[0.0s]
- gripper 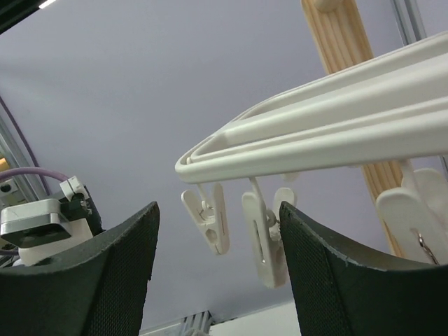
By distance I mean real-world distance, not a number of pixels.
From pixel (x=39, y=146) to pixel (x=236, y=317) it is 0.735 metres.
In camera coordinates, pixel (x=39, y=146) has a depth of 0.766 metres.
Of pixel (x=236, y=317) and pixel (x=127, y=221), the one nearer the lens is pixel (x=127, y=221).
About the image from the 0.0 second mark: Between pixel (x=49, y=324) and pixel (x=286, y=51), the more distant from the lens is pixel (x=286, y=51).
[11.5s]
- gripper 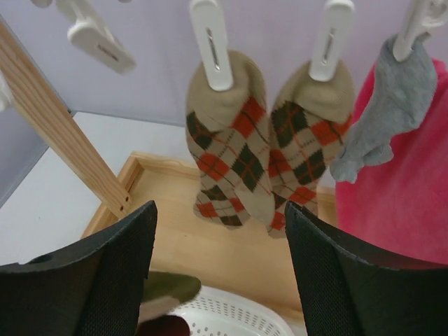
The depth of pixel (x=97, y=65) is 0.633 metres.
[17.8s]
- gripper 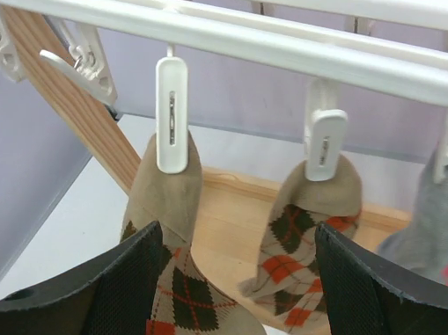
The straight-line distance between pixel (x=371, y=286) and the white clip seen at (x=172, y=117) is 0.123 metres.
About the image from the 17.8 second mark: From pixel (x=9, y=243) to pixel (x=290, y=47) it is 0.791 metres.
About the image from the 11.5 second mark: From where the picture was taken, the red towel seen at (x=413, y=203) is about 0.275 metres away.
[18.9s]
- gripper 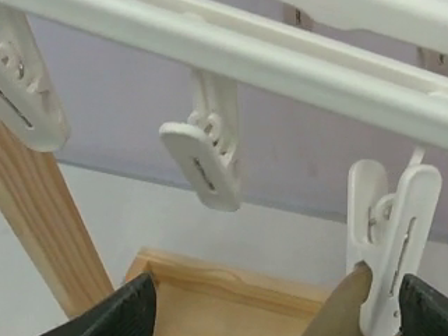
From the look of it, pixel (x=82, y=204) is 0.746 metres from the camera.
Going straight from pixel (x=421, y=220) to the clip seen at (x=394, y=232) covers 0.009 metres.
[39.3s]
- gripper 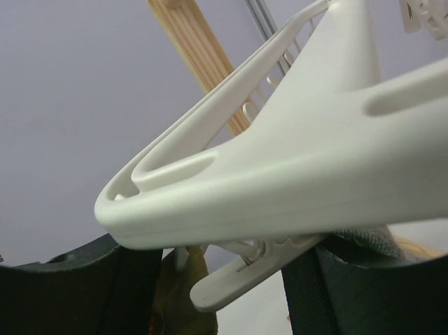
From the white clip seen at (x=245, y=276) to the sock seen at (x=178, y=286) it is 0.034 metres.
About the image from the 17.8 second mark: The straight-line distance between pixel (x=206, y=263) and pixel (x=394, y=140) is 0.405 metres.
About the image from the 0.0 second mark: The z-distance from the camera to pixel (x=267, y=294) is 0.779 metres.
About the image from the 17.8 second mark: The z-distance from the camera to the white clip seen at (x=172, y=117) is 0.172 metres.
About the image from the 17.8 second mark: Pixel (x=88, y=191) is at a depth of 0.756 metres.
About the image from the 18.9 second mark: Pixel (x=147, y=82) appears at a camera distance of 0.659 metres.
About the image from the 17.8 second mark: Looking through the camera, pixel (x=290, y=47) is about 0.132 metres away.
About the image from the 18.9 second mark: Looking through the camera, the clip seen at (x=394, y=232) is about 0.149 metres away.
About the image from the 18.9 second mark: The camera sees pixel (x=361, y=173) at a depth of 0.165 metres.
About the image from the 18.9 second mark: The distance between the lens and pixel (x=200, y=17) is 0.149 metres.
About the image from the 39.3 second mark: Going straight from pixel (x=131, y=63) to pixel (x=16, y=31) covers 0.215 metres.
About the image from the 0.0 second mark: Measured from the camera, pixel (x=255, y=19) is 0.615 metres away.
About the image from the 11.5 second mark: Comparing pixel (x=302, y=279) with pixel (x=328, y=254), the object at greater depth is pixel (x=302, y=279).
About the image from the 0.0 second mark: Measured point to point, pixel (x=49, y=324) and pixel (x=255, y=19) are 0.678 metres apart.
